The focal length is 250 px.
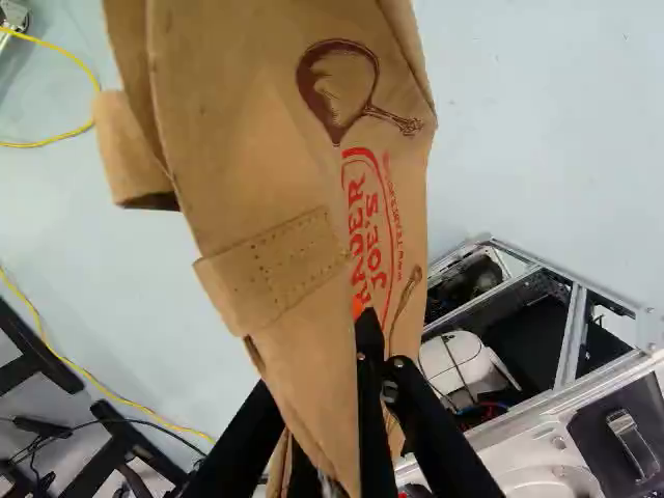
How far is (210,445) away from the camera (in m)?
1.132

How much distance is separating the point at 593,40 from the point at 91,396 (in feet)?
7.178

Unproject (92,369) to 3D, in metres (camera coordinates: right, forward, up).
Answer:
(-1.067, 1.034, -0.482)

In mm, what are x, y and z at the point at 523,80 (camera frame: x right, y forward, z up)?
(478, 633, 465)

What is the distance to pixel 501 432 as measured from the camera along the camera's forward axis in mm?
296

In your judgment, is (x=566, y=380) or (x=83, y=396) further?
(x=83, y=396)

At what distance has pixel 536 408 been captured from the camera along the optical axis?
0.291 m

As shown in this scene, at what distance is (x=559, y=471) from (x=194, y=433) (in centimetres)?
136.1

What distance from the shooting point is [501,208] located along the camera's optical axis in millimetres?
737

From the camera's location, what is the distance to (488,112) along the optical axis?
663mm

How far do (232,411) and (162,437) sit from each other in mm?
426

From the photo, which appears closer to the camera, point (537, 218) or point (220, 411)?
point (537, 218)

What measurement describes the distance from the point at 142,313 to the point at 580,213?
151.9 cm

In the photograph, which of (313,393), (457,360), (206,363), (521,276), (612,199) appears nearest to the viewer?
(313,393)

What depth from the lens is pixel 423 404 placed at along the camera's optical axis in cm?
10.4

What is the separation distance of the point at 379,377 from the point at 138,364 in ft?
4.223

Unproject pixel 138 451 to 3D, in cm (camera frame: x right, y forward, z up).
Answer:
(-94.5, 111.7, -90.6)

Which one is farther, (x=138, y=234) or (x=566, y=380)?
(x=138, y=234)

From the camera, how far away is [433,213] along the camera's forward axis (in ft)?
2.477

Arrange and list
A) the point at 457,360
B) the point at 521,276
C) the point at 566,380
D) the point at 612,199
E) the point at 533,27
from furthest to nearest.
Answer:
the point at 612,199 → the point at 533,27 → the point at 521,276 → the point at 457,360 → the point at 566,380

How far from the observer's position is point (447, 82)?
647 millimetres

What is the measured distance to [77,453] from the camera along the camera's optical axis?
1.202 meters

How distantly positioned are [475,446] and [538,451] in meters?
0.074
